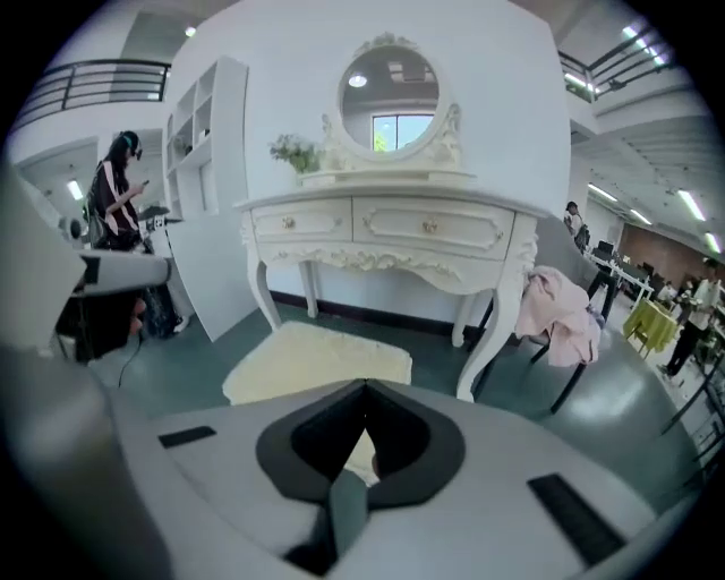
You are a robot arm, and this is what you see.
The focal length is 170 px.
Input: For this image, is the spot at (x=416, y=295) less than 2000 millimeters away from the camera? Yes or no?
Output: yes
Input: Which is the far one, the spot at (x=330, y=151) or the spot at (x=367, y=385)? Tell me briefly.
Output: Probably the spot at (x=330, y=151).
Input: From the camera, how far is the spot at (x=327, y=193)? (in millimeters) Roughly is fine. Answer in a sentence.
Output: It's about 416 millimeters away.
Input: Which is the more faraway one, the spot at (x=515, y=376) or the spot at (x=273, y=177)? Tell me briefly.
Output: The spot at (x=273, y=177), I'd say.
